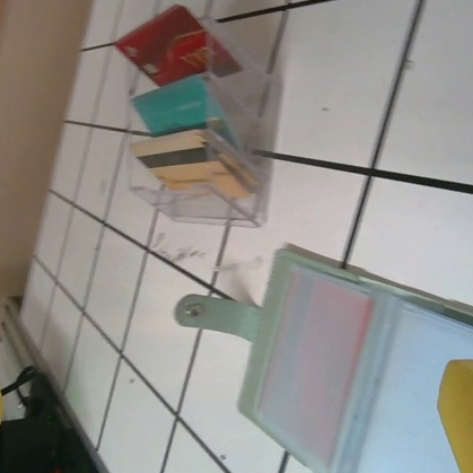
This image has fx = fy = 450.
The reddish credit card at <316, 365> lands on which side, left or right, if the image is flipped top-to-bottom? right
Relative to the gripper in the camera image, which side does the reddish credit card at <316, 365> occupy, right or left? right
